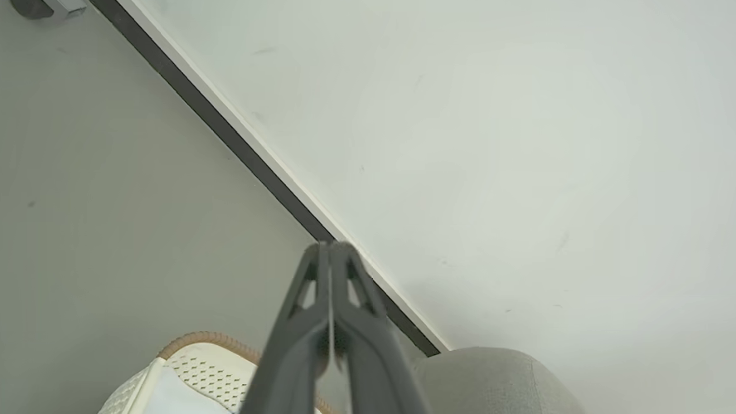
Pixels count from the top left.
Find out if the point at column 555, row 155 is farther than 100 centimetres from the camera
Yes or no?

no

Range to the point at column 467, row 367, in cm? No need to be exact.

roughly 70 centimetres

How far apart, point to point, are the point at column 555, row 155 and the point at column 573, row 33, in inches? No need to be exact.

roughly 8 inches

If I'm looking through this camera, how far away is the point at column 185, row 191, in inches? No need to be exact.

roughly 26 inches

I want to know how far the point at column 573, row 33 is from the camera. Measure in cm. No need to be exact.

roughly 63 centimetres

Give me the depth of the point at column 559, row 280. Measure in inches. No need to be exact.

roughly 35 inches

